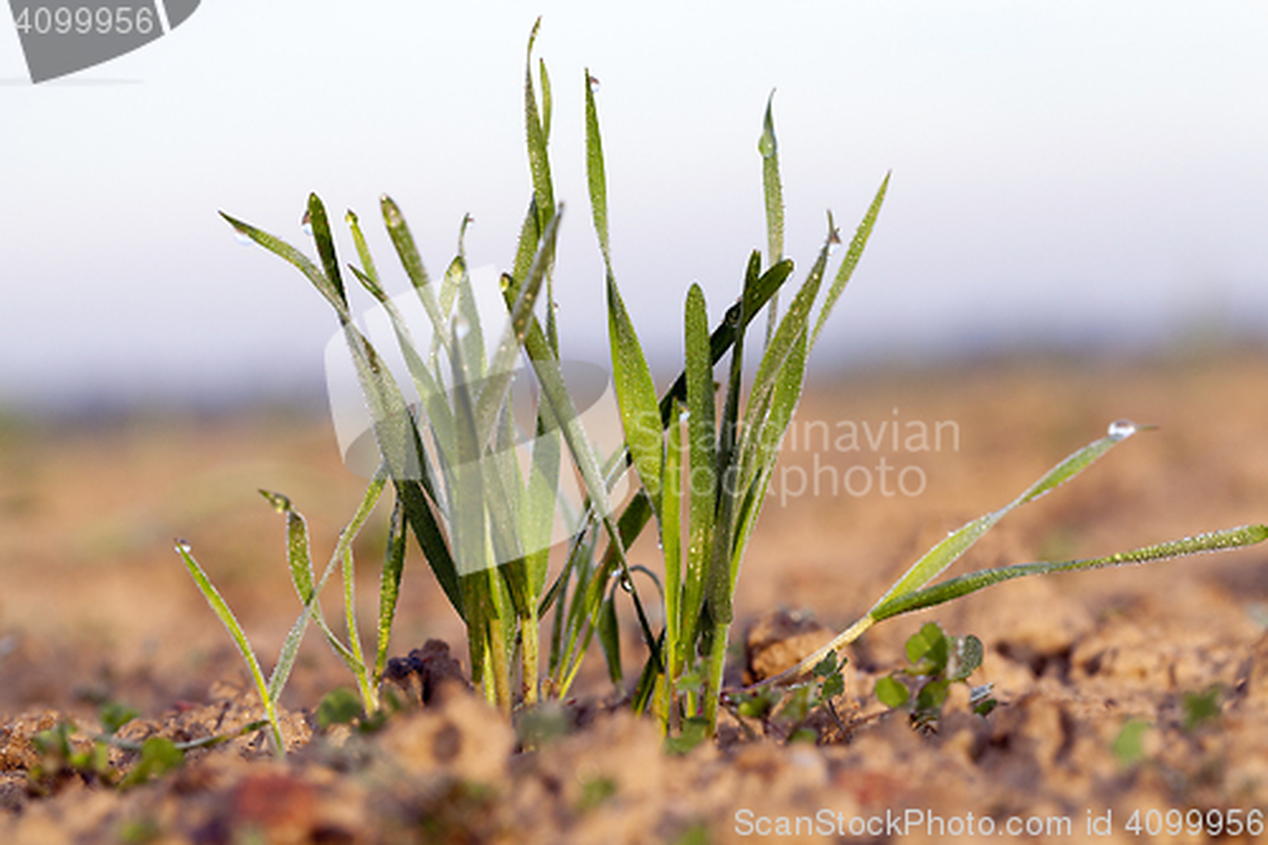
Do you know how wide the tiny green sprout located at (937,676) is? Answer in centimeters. 2.0 centimeters
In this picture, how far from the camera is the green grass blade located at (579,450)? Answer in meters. 0.236 meters
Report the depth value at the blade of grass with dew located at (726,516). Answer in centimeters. 23.6 centimeters
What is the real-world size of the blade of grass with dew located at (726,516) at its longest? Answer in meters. 0.083 meters
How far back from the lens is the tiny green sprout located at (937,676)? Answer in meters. 0.246 meters
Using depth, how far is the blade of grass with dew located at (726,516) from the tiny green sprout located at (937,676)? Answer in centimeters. 5.0 centimeters
